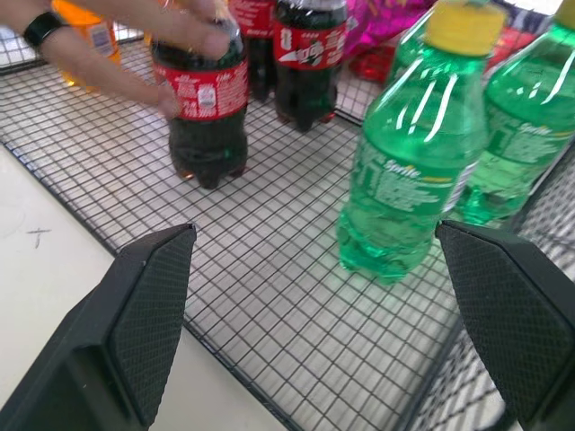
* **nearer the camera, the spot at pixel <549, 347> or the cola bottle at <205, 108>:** spot at pixel <549, 347>
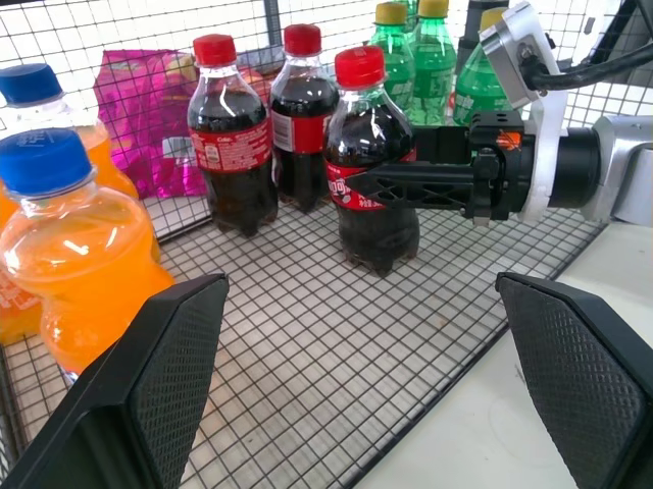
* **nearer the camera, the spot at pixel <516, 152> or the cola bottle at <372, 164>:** spot at pixel <516, 152>
